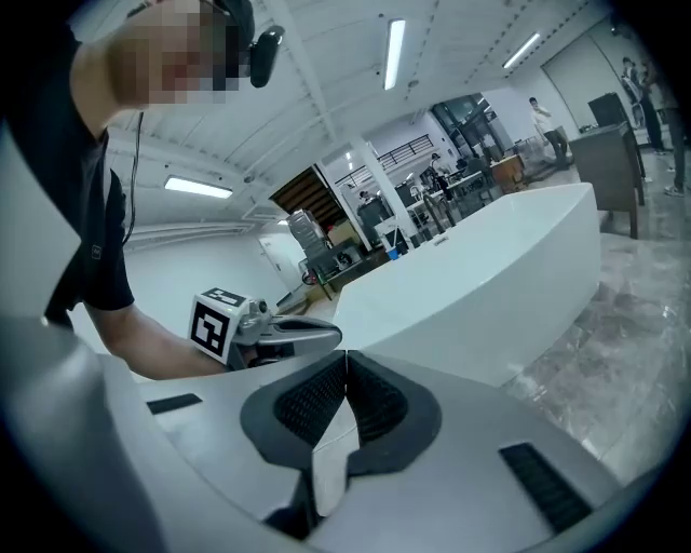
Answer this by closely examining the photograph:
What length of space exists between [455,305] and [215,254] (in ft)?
13.724

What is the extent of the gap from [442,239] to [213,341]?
3.782ft

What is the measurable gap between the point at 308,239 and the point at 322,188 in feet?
5.001

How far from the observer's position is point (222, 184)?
2323 mm

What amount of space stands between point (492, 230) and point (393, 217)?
88.24 inches

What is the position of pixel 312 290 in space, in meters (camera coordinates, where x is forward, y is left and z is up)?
(3.667, 0.784, -0.409)

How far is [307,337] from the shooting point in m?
0.181

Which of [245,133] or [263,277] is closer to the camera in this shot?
[245,133]

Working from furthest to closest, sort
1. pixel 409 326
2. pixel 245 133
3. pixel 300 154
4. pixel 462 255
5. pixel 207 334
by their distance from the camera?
pixel 300 154 > pixel 245 133 > pixel 462 255 > pixel 409 326 > pixel 207 334

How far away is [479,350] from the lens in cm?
46.1

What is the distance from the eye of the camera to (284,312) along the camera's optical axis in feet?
11.821

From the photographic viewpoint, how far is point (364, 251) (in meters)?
3.536

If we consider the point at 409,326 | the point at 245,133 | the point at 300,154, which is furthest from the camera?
the point at 300,154

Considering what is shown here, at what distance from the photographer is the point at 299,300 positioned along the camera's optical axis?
3.762 metres

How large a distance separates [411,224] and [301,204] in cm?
293.1

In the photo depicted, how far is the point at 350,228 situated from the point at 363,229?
407 millimetres

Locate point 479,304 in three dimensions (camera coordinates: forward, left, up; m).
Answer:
(0.406, -0.398, -0.096)

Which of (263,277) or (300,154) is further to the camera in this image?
(263,277)

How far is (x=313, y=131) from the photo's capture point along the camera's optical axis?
241.5 cm

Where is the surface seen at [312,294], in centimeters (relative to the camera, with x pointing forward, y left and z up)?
(369.2, 79.0, -51.2)

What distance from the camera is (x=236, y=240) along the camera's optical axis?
3815 mm

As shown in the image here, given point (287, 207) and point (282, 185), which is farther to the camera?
point (287, 207)

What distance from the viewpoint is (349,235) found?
3209mm
